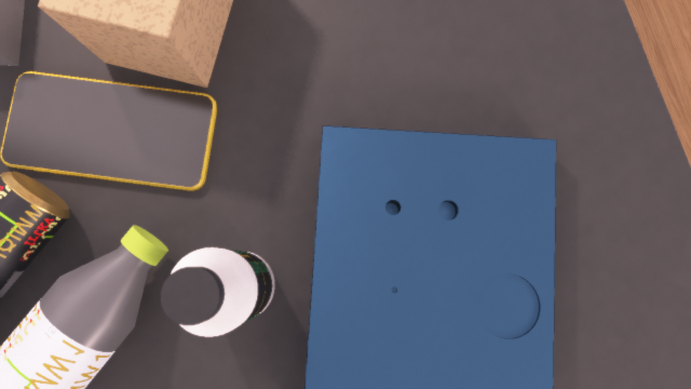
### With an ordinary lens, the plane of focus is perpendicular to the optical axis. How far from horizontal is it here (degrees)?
7 degrees

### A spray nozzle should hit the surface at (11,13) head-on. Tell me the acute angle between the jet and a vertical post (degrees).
90 degrees

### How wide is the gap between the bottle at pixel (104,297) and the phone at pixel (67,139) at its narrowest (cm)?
3.7 centimeters

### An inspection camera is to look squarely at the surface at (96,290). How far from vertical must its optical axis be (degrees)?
26 degrees

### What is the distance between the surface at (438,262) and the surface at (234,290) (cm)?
15.4 centimeters

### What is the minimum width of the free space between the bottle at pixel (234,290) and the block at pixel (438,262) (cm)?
2.9 centimeters

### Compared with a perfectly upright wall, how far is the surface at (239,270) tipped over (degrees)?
25 degrees

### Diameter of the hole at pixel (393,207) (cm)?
1.1 centimeters

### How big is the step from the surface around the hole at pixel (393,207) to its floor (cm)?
2.2 centimeters

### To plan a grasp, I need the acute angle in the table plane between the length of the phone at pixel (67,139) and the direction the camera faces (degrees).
83 degrees

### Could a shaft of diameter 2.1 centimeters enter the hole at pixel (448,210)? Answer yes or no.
no

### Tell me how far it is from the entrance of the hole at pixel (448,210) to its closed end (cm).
1.2 centimeters

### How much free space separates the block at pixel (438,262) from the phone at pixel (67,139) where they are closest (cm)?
8.6 centimeters

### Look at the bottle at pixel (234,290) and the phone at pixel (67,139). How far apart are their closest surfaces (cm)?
5.6 centimeters

